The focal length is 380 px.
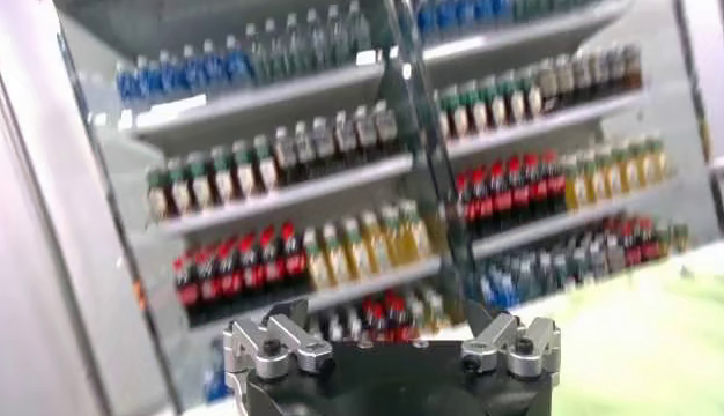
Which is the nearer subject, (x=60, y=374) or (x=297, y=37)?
(x=297, y=37)

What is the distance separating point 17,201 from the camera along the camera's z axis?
163.4 cm

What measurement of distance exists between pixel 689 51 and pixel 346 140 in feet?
4.09

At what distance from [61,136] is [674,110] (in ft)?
7.95

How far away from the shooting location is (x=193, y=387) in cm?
105.4

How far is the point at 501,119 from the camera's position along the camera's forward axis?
3.849 feet

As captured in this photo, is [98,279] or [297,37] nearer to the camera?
[297,37]

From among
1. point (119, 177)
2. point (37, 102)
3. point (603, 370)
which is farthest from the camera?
point (37, 102)

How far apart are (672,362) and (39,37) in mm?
2221

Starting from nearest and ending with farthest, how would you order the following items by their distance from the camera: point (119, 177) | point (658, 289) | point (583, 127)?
point (658, 289) < point (119, 177) < point (583, 127)

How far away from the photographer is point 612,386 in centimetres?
33.7

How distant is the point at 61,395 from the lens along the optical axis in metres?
1.68

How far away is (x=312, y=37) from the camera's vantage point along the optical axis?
1255 millimetres

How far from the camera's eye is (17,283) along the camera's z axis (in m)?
1.64

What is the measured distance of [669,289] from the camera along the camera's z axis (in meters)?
0.45

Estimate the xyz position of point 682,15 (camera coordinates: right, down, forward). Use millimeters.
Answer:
(1105, -661, 1314)

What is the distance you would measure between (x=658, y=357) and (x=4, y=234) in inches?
87.40

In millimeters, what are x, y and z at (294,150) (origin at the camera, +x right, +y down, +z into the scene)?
(-207, -174, 1171)

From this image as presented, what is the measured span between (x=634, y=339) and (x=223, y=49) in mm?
1299

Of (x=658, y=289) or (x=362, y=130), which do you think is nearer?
(x=658, y=289)

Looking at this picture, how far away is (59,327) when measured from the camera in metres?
1.68

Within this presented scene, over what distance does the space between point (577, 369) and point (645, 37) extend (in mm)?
1524

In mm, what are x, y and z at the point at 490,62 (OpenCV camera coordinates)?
(427, -480, 1266)
